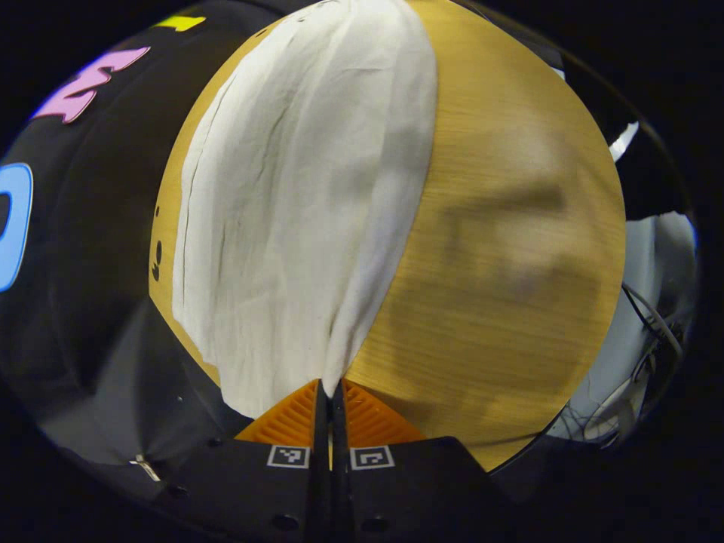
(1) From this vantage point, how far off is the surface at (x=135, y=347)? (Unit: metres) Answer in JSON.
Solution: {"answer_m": 0.388}
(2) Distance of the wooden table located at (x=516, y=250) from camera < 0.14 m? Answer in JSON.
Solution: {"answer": true}
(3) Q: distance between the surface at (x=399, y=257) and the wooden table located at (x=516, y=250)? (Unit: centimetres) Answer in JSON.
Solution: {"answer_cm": 5.7}
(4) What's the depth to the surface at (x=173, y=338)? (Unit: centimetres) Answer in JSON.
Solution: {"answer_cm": 49.7}
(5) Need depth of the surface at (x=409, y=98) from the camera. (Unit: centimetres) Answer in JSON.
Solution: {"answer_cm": 10.1}
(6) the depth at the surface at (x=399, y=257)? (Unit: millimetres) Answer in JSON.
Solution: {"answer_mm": 117}
